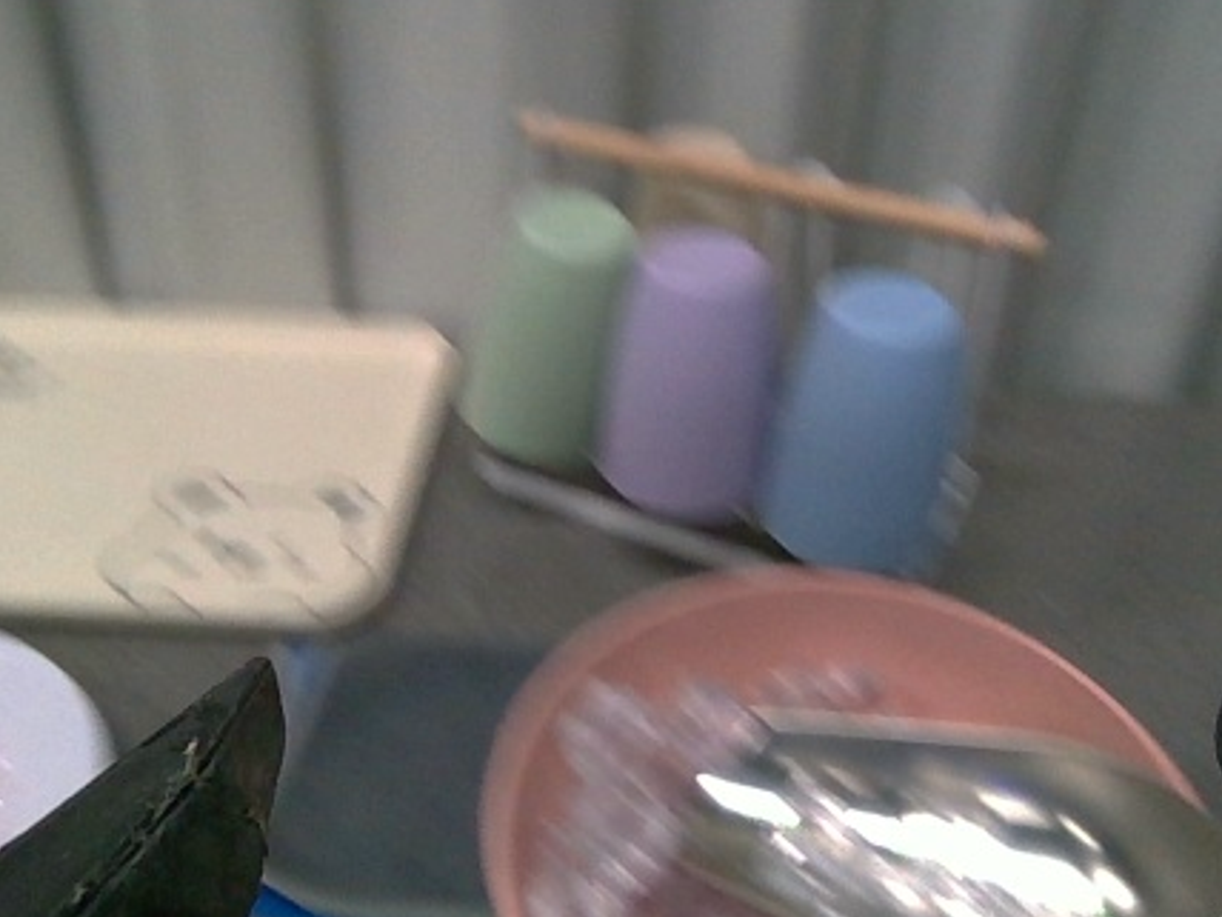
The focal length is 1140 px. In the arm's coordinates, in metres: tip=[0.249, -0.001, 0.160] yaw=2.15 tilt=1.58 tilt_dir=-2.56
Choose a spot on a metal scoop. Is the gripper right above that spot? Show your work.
Metal scoop: at (1023, 875)
Going straight down, the gripper lands: below the picture
Gap right in the picture ≈ 0.100 m
Gap up in the picture ≈ 0.132 m
Picture right, in the arm's axes = (cos(yaw), sin(yaw)) = (cos(2.15), sin(2.15)) = (-0.547, 0.837)
Picture up, in the arm's axes = (-sin(yaw), cos(yaw)) = (-0.837, -0.547)
Move = gap right * picture right + gap up * picture up = 0.100 * (-0.547, 0.837) + 0.132 * (-0.837, -0.547) = (-0.165, 0.011) m
Goal = tip + move = (0.249, -0.001) + (-0.165, 0.011) = (0.084, 0.010) m
Distance to move = sqrt((-0.165)^2 + 0.011^2) = 0.165 m
Lined up (within 0.02 m)? 0.165 >= 0.02, so no
